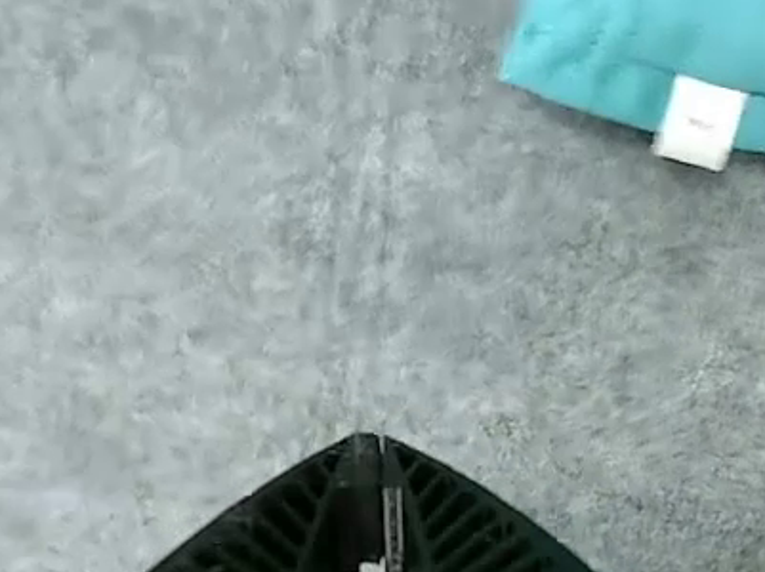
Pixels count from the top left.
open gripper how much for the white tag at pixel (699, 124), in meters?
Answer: 0.015 meters.
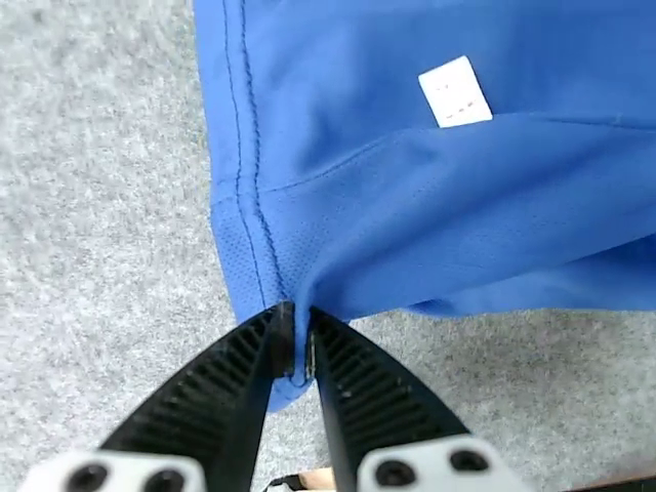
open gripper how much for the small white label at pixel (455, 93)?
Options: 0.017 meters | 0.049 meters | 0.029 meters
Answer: 0.017 meters
